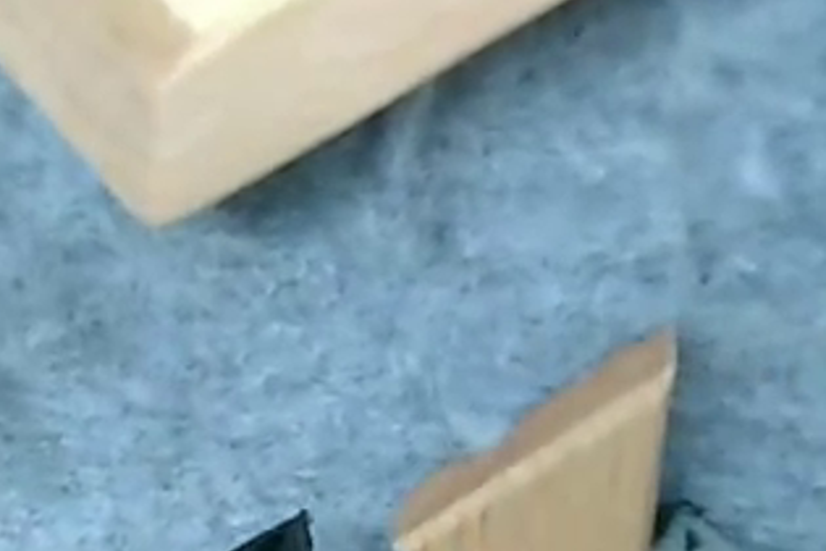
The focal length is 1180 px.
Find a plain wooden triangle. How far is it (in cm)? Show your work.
Pixel: (533, 528)
Endpoints: (421, 487), (652, 521)
Size in pixels = √((652 − 421)² + (521 − 487)²) = 233 px
True size ≈ 2.3 cm
Depth = focal length × true size ÷ size in pixels = 1180 × 2.3 ÷ 233 = 11.6 cm
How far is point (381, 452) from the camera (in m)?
0.118
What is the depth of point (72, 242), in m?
0.107
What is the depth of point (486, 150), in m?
0.095
